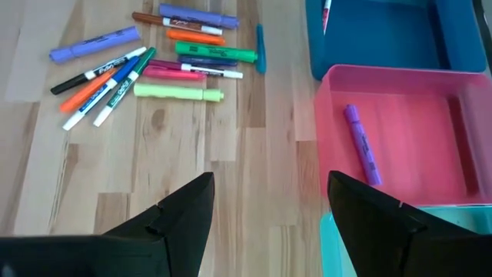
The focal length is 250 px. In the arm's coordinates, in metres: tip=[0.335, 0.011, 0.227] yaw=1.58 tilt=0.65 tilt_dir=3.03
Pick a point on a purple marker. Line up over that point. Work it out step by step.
Purple marker: pixel (361, 144)
Going straight down, the gripper lands at: (242, 202)
Gap right in the image: about 0.174 m
Gap up in the image: about 0.082 m
Image right, in the arm's axes = (cos(yaw), sin(yaw)) = (cos(1.58), sin(1.58)) = (-0.009, 1.000)
Image up, in the arm's axes = (-sin(yaw), cos(yaw)) = (-1.000, -0.009)
Move = gap right * image right + gap up * image up = 0.174 * (-0.009, 1.000) + 0.082 * (-1.000, -0.009) = (-0.084, 0.173) m
Target = tip + move = (0.335, 0.011) + (-0.084, 0.173) = (0.251, 0.184) m
Length of the move = sqrt((-0.084)^2 + 0.173^2) = 0.192 m
Lined up before the move (within 0.02 m)? 0.192 >= 0.02, so no
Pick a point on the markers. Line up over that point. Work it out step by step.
Markers: pixel (154, 62)
Going straight down, the gripper lands at: (242, 202)
Gap right in the image: about -0.131 m
Gap up in the image: about 0.193 m
Image right, in the arm's axes = (cos(yaw), sin(yaw)) = (cos(1.58), sin(1.58)) = (-0.009, 1.000)
Image up, in the arm's axes = (-sin(yaw), cos(yaw)) = (-1.000, -0.009)
Move = gap right * image right + gap up * image up = -0.131 * (-0.009, 1.000) + 0.193 * (-1.000, -0.009) = (-0.192, -0.133) m
Target = tip + move = (0.335, 0.011) + (-0.192, -0.133) = (0.143, -0.122) m
Length of the move = sqrt((-0.192)^2 + (-0.133)^2) = 0.234 m
Lined up before the move (within 0.02 m)? 0.234 >= 0.02, so no
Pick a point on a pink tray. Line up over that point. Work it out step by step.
Pink tray: pixel (453, 115)
Going straight down, the gripper lands at: (242, 202)
Gap right in the image: about 0.348 m
Gap up in the image: about 0.139 m
Image right, in the arm's axes = (cos(yaw), sin(yaw)) = (cos(1.58), sin(1.58)) = (-0.009, 1.000)
Image up, in the arm's axes = (-sin(yaw), cos(yaw)) = (-1.000, -0.009)
Move = gap right * image right + gap up * image up = 0.348 * (-0.009, 1.000) + 0.139 * (-1.000, -0.009) = (-0.142, 0.347) m
Target = tip + move = (0.335, 0.011) + (-0.142, 0.347) = (0.193, 0.358) m
Length of the move = sqrt((-0.142)^2 + 0.347^2) = 0.375 m
Lined up before the move (within 0.02 m)? 0.375 >= 0.02, so no
